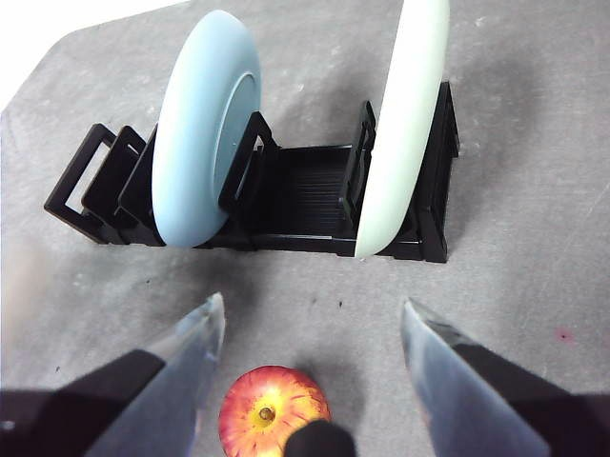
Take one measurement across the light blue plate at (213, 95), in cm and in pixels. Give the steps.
True span ≈ 18.1 cm
Opposite edges: (170, 244), (236, 19)
Span in pixels = √((236 − 170)² + (244 − 19)²) = 234 px
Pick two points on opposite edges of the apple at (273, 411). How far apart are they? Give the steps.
True span ≈ 7.1 cm
Opposite edges: (220, 411), (329, 411)
Span in pixels = 329 − 220 = 109 px
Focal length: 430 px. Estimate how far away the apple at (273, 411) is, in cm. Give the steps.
Distance from the camera = focal length × true span / span in pixels = 430 × 7.1 / 109 = 28.0 cm
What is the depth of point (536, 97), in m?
0.389
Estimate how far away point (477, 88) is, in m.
0.419
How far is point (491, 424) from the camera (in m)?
0.082
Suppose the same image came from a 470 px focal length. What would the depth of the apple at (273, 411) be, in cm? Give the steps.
Distance from the camera = focal length × true span / span in pixels = 470 × 7.1 / 109 = 30.6 cm
